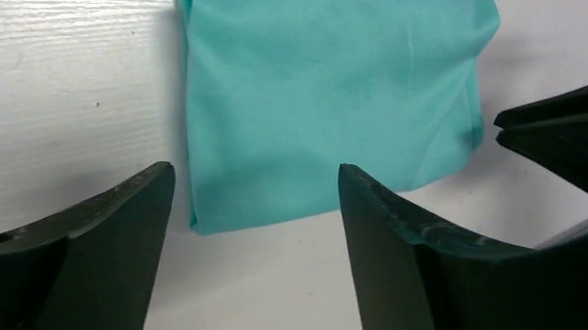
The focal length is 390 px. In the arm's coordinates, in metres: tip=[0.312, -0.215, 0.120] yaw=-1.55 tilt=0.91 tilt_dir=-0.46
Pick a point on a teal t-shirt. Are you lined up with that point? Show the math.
Teal t-shirt: at (324, 77)
Spot straight below the gripper: (185, 144)
Offset right in the image: about 0.086 m
Offset up in the image: about 0.039 m
Image right, in the arm's axes = (cos(yaw), sin(yaw)) = (cos(-1.55), sin(-1.55)) = (0.021, -1.000)
Image up, in the arm's axes = (-sin(yaw), cos(yaw)) = (1.000, 0.021)
Move = offset right * image right + offset up * image up = 0.086 * (0.021, -1.000) + 0.039 * (1.000, 0.021) = (0.041, -0.085) m
Goal = tip + move = (0.312, -0.215) + (0.041, -0.085) = (0.353, -0.300) m
Distance to move = sqrt(0.041^2 + (-0.085)^2) = 0.094 m
Lined up (within 0.02 m)? 0.094 >= 0.02, so no
